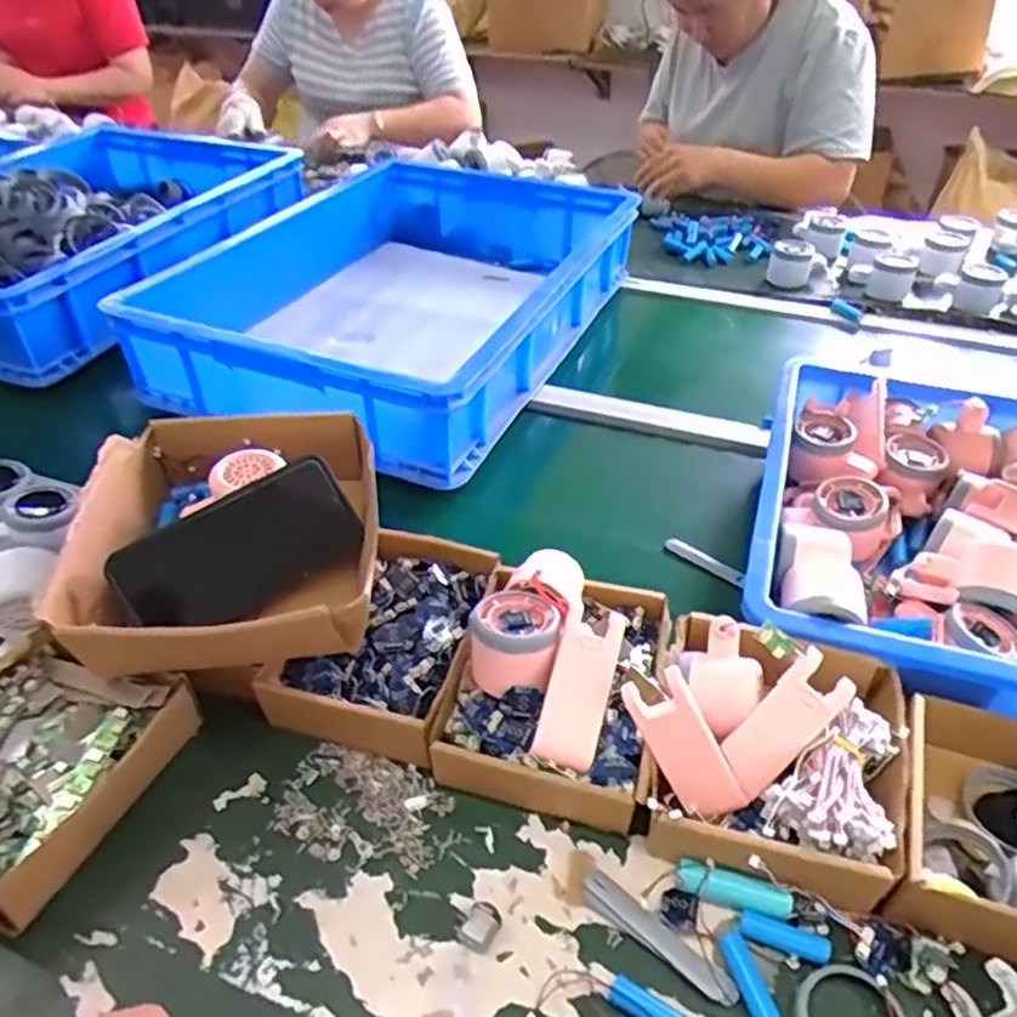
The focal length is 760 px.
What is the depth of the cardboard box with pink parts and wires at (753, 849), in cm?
49.4
